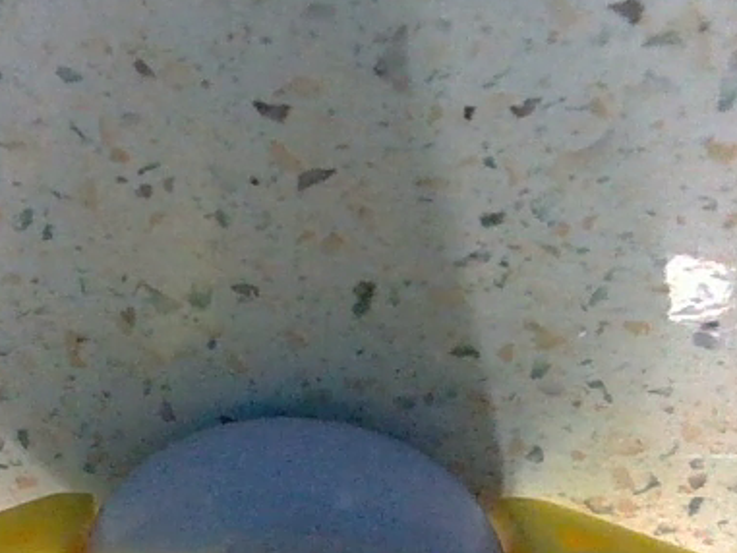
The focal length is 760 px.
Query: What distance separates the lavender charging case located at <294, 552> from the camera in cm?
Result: 6.9 centimetres
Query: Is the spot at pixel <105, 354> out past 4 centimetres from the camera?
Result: yep
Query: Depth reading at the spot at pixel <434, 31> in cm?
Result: 6.5 centimetres
